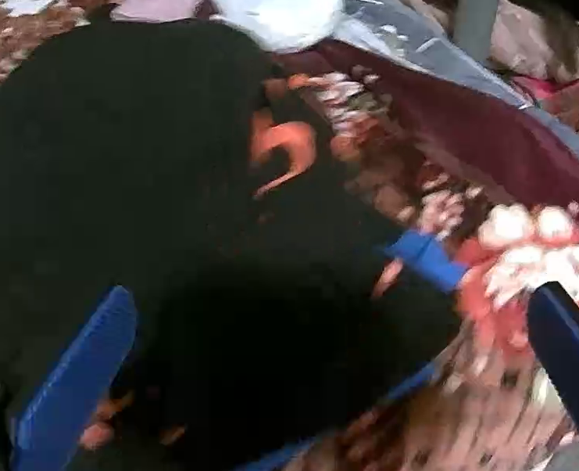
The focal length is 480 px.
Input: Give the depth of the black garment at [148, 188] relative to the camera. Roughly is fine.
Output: 10 inches
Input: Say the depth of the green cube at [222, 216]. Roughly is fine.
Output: Not in the image
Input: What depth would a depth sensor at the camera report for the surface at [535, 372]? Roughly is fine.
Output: 11 inches
